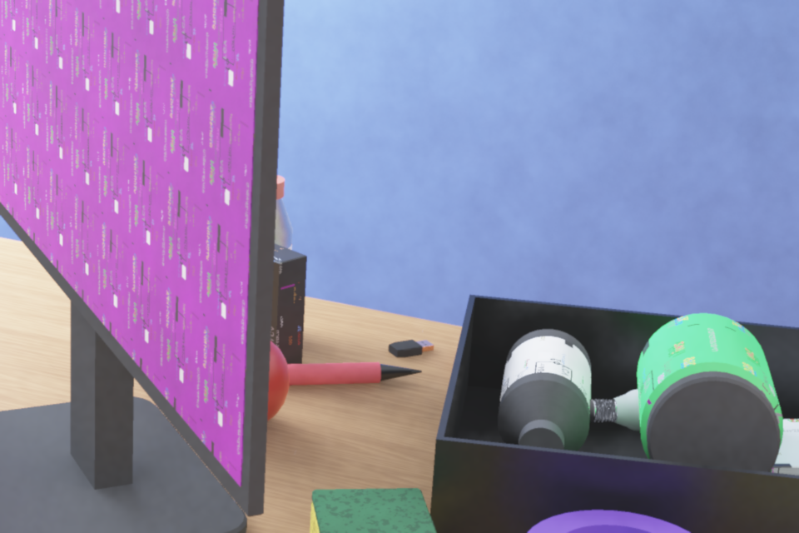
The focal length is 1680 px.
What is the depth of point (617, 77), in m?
1.640
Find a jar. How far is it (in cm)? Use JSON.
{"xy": [708, 396], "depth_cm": 104.0}
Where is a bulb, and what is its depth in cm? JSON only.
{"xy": [617, 410], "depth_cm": 120.8}
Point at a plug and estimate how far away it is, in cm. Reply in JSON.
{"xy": [409, 348], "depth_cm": 133.3}
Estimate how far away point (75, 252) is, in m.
1.018
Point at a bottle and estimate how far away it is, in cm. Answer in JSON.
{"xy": [546, 392], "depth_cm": 113.3}
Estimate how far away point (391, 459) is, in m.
1.159
